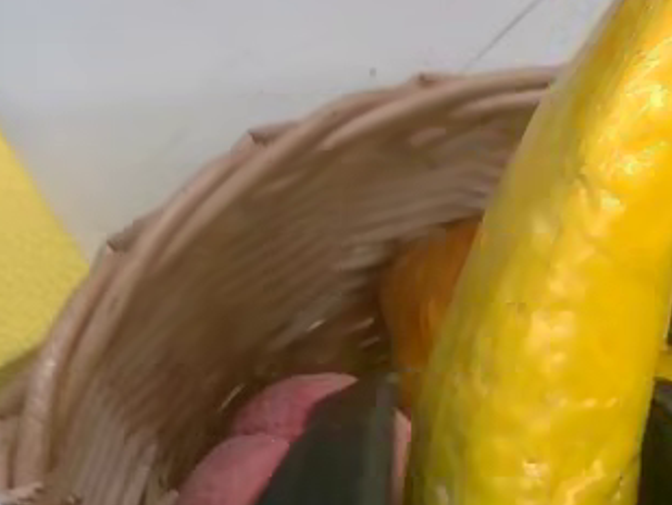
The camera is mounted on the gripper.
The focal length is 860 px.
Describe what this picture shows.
A close-up view of a light brown woven basket holding a large shiny yellow object, an orange item and some pinkish rounded items, with a dark shape in front of them.
the depth at the point at (583, 403), in meters? Leave out the unit.
0.076
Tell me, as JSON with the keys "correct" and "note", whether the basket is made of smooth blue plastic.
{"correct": false, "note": "The basket is light brown and woven, not smooth blue plastic."}
Camera distance of the spot at (379, 242), in meters? Leave out the unit.
0.212
How far off is the spot at (620, 99) from whoever took this picture, in meters? Leave out the unit.
0.087
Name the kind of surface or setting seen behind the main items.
A plain whitish surface
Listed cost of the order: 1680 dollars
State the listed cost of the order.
1680 dollars
